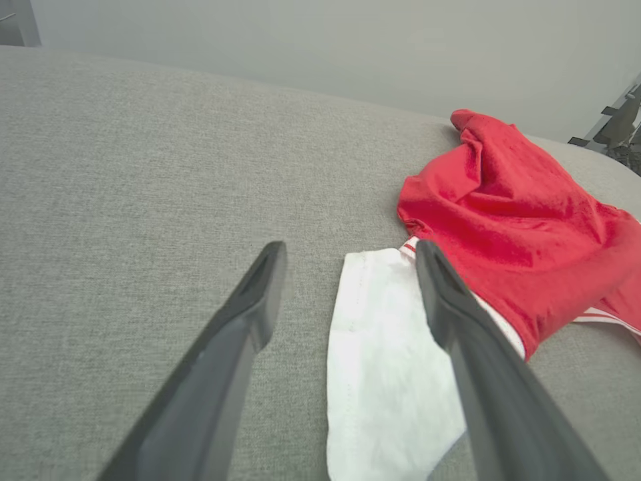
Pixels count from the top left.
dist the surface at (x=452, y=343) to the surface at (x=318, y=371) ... 115 mm
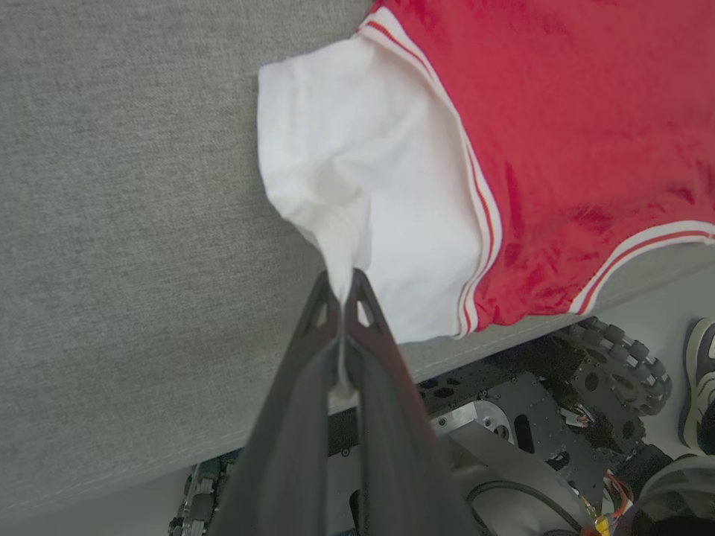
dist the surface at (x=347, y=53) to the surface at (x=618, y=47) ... 171 mm
